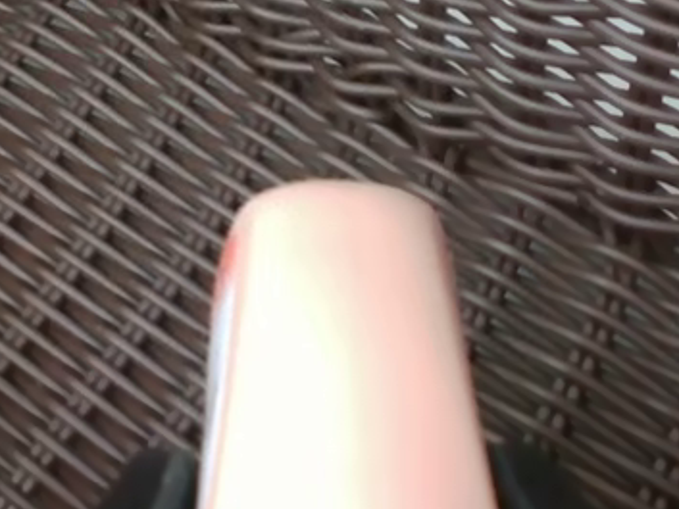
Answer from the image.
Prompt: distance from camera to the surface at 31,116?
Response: 0.288 meters

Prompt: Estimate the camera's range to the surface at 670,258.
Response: 0.249 meters

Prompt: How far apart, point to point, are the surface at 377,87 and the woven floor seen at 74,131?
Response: 0.077 meters

